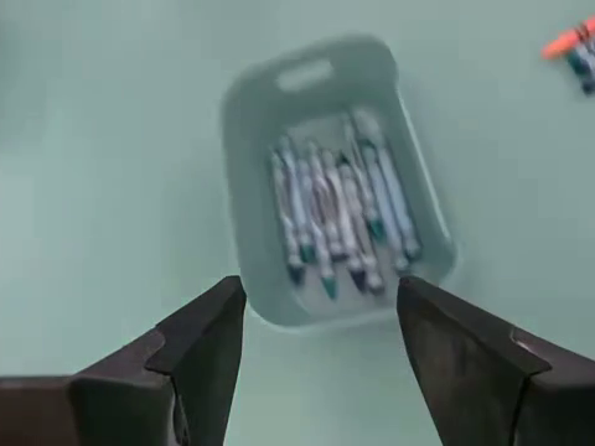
lateral correction for the grey-blue tray seen at 254,268 (centimeters) = 2.5 left
TCP to the grey-blue tray seen at 254,268 along tool axis (centimeters) = 9.0
